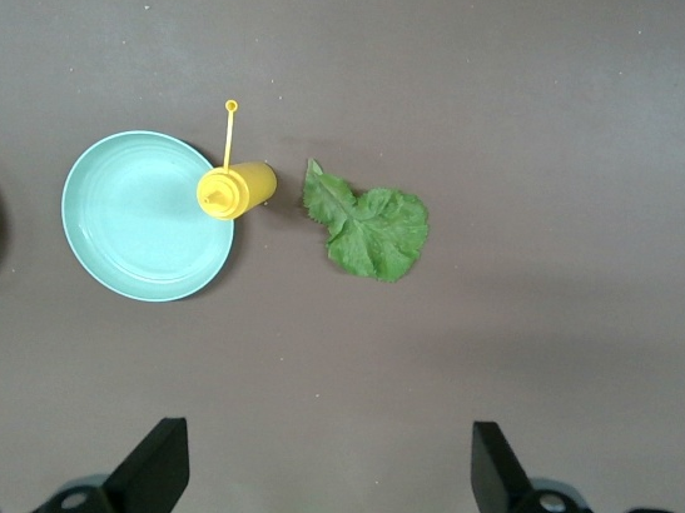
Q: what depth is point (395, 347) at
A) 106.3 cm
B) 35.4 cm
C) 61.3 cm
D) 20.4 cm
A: C
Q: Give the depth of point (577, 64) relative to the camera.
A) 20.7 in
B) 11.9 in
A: A
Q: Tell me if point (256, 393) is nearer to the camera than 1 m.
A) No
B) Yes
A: B
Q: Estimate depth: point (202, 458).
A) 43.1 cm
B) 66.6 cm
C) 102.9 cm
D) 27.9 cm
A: B
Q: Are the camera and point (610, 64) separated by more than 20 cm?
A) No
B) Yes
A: B
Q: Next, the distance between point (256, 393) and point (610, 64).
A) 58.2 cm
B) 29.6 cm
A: A
